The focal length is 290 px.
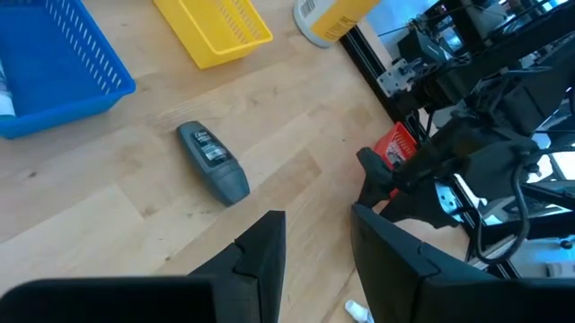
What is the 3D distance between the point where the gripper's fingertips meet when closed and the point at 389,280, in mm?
41

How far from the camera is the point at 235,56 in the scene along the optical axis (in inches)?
15.99

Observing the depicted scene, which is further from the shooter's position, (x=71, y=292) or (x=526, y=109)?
(x=526, y=109)

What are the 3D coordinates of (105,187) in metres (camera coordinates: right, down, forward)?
(-0.180, 0.023, 0.282)

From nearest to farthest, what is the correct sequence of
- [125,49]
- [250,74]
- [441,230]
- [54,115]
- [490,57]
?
[54,115], [125,49], [250,74], [490,57], [441,230]

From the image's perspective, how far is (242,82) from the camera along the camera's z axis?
0.43m

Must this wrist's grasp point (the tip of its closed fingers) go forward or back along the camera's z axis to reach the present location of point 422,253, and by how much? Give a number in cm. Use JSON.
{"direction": "back", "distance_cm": 4.1}

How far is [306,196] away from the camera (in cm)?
43.1

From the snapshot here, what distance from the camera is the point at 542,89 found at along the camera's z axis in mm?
338

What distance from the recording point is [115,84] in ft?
0.94

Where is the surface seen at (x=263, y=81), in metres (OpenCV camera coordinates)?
(-0.041, -0.131, 0.457)

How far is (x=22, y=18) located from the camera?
0.28 metres

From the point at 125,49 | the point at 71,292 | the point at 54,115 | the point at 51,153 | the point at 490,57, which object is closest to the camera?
the point at 71,292

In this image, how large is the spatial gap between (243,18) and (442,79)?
15.05 inches

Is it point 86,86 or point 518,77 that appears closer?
point 86,86

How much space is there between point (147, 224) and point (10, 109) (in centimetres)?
14.9

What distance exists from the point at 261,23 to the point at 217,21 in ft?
0.24

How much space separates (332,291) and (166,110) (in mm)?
321

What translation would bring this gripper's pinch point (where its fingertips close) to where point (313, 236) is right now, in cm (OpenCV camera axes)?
(2.3, 8.3, 30.3)

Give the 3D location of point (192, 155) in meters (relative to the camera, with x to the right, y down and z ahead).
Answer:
(-0.107, -0.010, 0.320)

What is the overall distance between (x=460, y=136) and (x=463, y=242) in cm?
42.8

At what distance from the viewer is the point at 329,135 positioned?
1.669 feet

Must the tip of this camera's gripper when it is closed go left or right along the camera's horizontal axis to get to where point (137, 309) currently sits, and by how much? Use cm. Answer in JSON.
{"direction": "left", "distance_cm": 3.0}

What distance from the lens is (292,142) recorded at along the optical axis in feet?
1.48

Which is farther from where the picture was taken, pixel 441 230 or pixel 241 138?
pixel 441 230

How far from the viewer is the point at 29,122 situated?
22.5 centimetres

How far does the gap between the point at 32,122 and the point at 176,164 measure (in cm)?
13.1
